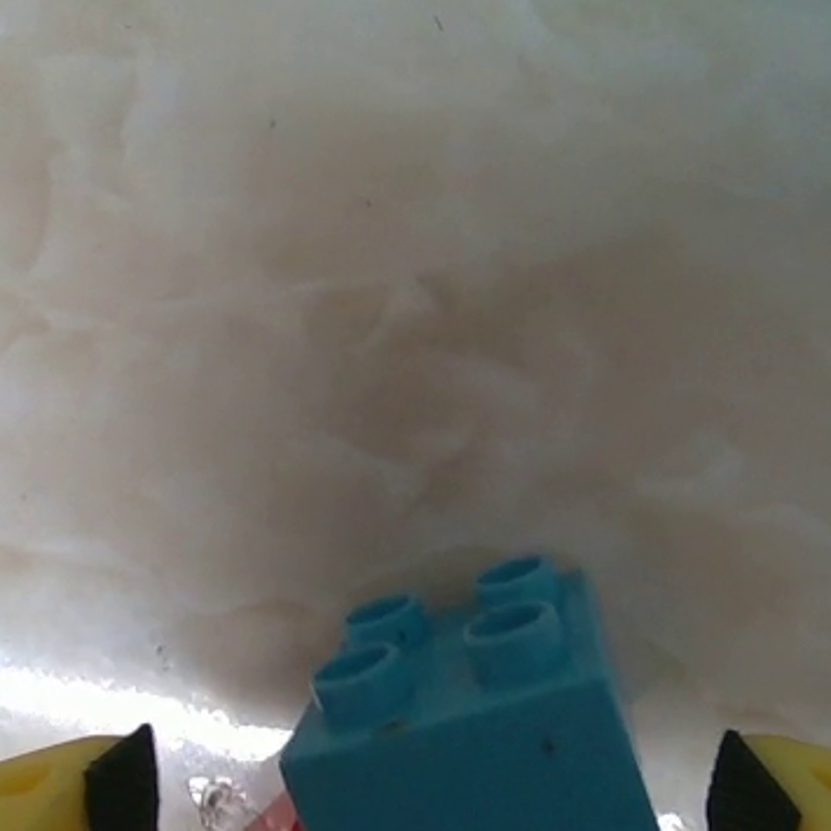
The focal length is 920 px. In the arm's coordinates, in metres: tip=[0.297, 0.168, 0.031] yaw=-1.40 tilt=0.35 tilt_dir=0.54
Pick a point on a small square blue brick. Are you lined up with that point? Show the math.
Small square blue brick: at (476, 764)
Spot straight below the gripper: (432, 781)
Error right in the image ~ 0.005 m
Error up in the image ~ 0.007 m
Image right, in the arm's axes = (cos(yaw), sin(yaw)) = (cos(-1.40), sin(-1.40)) = (0.170, -0.985)
Image up, in the arm's axes = (-sin(yaw), cos(yaw)) = (0.985, 0.170)
Move = error right * image right + error up * image up = 0.005 * (0.170, -0.985) + 0.007 * (0.985, 0.170) = (0.008, -0.004) m
Goal = tip + move = (0.297, 0.168) + (0.008, -0.004) = (0.305, 0.164) m
Distance to move = sqrt(0.008**2 + (-0.004)**2) = 0.009 m
Lined up (within 0.02 m)? 0.009 < 0.02, so yes
